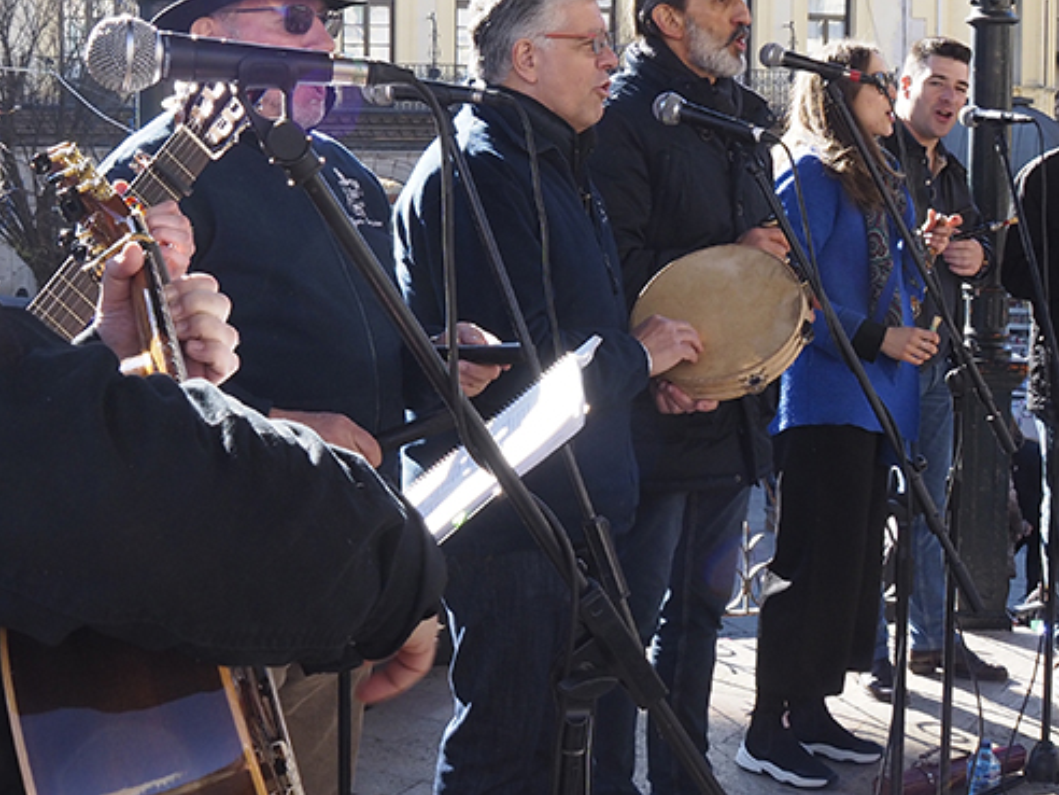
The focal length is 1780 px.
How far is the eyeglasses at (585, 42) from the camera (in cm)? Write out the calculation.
Edge pixels: (544, 35), (614, 41)
Actual size across the line of sight ≈ 11.4 cm
Apparent size = √((614 - 544)² + (41 - 35)²) = 70 px
Depth = focal length × actual size / apparent size = 1780 × 11.4 / 70 = 289.9 cm
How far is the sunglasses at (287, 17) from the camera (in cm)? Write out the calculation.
Edge pixels: (215, 14), (345, 7)
Actual size across the line of sight ≈ 17.5 cm
Apparent size = √((345 - 215)² + (14 - 7)²) = 130 px
Depth = focal length × actual size / apparent size = 1780 × 17.5 / 130 = 239.6 cm
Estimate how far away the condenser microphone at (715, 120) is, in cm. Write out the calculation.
Edge pixels: (653, 100), (768, 147)
Actual size across the line of sight ≈ 19.4 cm
Apparent size = √((768 - 653)² + (147 - 100)²) = 124 px
Depth = focal length × actual size / apparent size = 1780 × 19.4 / 124 = 278.5 cm
